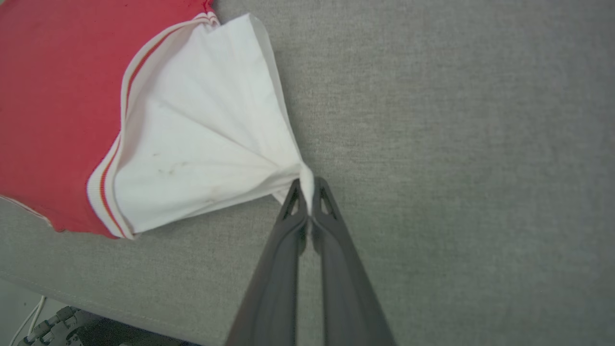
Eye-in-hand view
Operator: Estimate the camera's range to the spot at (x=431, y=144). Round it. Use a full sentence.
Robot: In camera coordinates, the spot at (x=431, y=144) has a depth of 12 centimetres.
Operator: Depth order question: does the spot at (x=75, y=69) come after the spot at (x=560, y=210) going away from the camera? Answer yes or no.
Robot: Yes.
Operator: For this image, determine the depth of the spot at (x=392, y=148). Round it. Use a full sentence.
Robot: The spot at (x=392, y=148) appears at a camera distance of 13 centimetres.
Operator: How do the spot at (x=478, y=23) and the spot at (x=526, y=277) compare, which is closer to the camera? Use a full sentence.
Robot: The nearer to the camera, of the spot at (x=478, y=23) and the spot at (x=526, y=277), is the spot at (x=526, y=277).
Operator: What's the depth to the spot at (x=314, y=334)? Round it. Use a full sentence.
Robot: In this image, the depth of the spot at (x=314, y=334) is roughly 12 centimetres.
